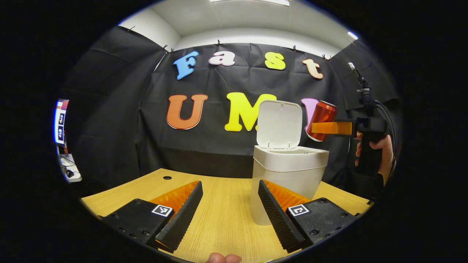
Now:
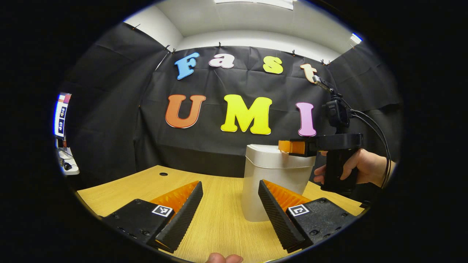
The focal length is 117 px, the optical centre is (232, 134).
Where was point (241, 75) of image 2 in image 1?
[243, 72]
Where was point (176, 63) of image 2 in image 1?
[175, 62]
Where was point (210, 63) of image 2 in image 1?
[210, 61]
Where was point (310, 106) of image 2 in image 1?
[316, 101]
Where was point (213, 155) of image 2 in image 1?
[218, 156]
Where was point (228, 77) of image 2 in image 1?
[230, 74]
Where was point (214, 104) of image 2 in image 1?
[216, 103]
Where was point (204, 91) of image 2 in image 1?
[206, 90]
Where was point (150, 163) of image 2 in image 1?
[154, 167]
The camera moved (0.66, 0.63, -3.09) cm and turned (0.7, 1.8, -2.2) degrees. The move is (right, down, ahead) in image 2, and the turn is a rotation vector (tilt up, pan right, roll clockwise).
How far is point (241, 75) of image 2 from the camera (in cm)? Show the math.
In image 1: (243, 72)
Lens distortion: too large to triangulate
Estimated depth ≈ 82.8 cm
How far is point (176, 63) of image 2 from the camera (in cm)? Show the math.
In image 1: (175, 62)
Lens distortion: too large to triangulate
Estimated depth ≈ 81.8 cm
